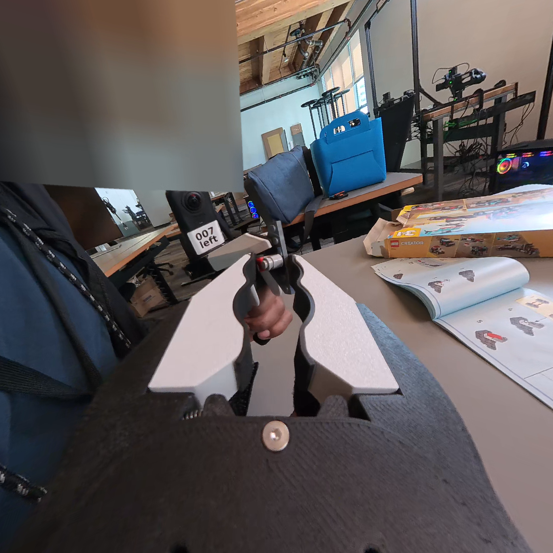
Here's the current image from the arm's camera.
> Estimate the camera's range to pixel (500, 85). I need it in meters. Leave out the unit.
2.132
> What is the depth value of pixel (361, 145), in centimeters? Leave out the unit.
104.7
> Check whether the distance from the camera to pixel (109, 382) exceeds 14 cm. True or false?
False
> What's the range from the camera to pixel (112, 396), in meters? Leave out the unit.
0.061
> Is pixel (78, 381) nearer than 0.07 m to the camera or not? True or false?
False
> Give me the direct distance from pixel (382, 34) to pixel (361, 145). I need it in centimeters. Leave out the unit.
433.3
